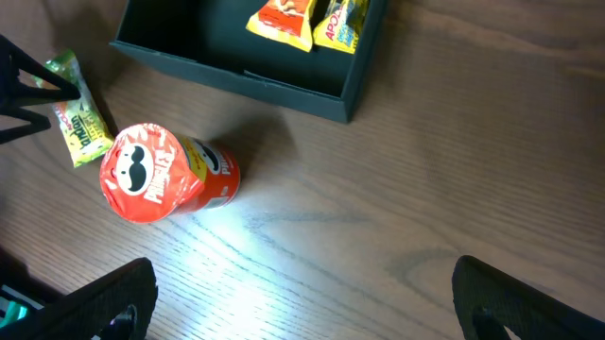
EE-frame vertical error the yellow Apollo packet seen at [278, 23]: up by 0.08 meters
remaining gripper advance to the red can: 0.12 meters
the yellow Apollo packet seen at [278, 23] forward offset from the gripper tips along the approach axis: 0.24 meters
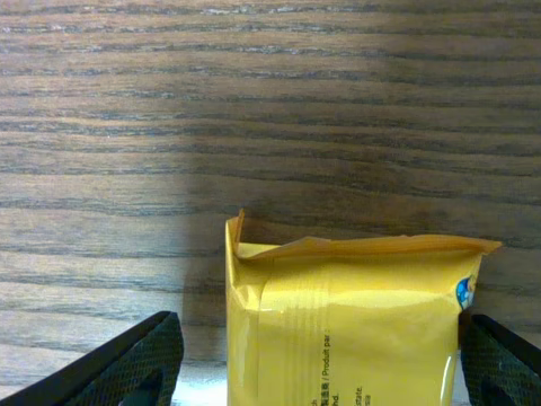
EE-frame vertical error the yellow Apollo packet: up by 0.02 meters
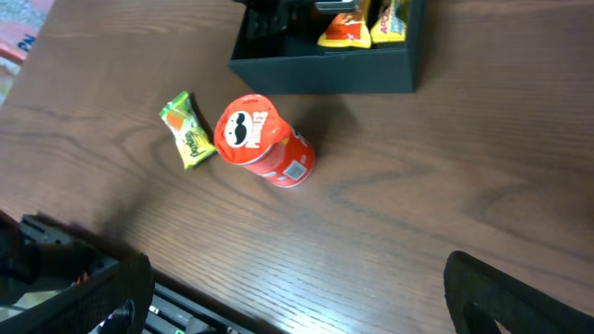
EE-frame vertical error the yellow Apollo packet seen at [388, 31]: up by 0.07 meters
